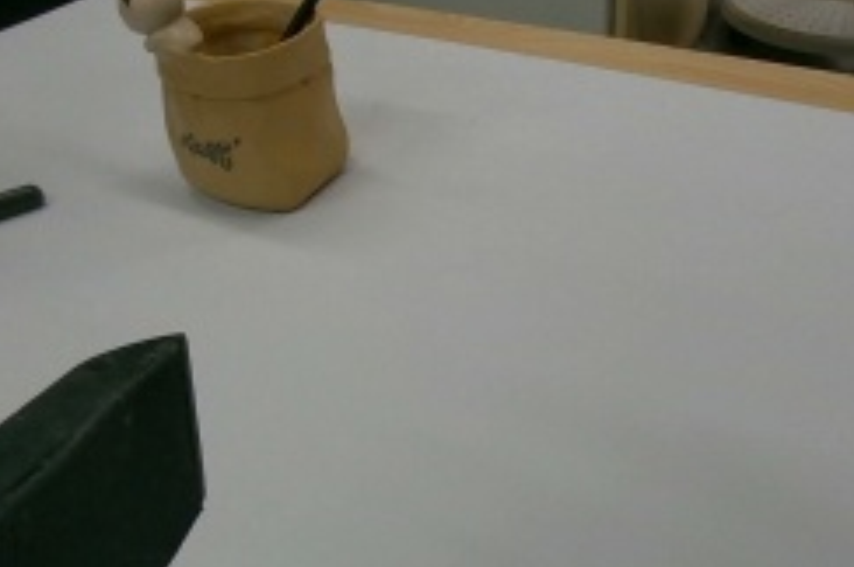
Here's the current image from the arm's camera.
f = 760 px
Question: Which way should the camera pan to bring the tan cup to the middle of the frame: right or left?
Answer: Left

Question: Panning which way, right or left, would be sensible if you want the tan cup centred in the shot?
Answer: Left

